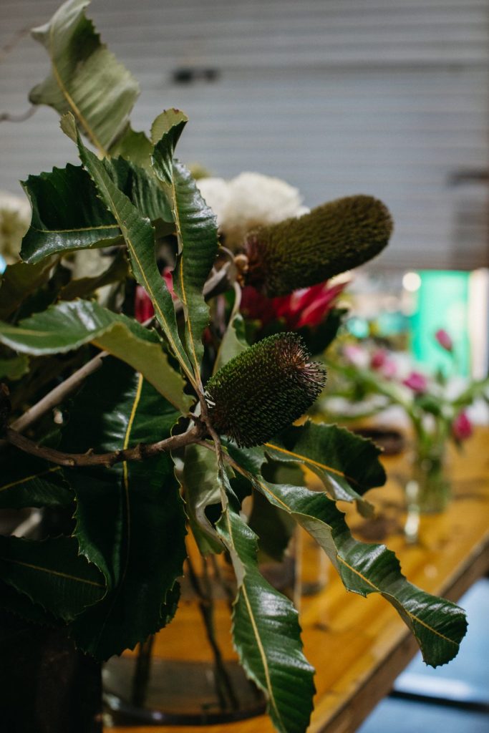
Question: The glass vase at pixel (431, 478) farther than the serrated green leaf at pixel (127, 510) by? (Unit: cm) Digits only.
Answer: 118.4

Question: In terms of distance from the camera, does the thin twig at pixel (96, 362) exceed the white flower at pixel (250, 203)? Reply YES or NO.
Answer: NO

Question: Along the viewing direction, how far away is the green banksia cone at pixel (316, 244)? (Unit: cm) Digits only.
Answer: 82.5

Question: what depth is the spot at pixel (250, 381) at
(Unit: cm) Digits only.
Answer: 67.3

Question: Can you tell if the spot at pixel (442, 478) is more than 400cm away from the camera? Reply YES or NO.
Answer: NO

